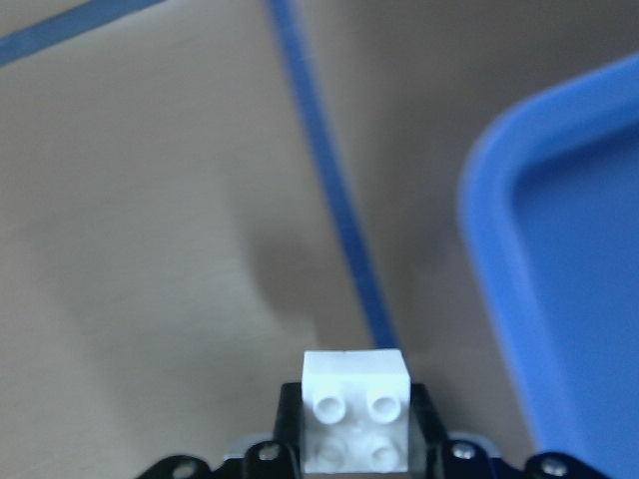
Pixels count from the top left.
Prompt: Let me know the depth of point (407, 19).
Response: Looks like 19 centimeters.

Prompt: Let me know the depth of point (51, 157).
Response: Looks like 20 centimeters.

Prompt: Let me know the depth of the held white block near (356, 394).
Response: Looks like 14 centimeters.

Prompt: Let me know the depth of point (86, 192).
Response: Looks like 20 centimeters.

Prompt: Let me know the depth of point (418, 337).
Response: Looks like 21 centimeters.

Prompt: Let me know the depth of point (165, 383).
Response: Looks like 22 centimeters.

